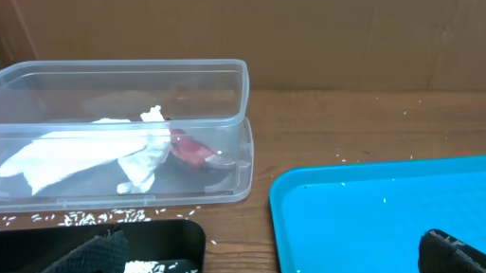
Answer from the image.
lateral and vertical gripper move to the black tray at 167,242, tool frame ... 95 millimeters to the left / 133 millimeters down
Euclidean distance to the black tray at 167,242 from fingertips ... 208 millimeters
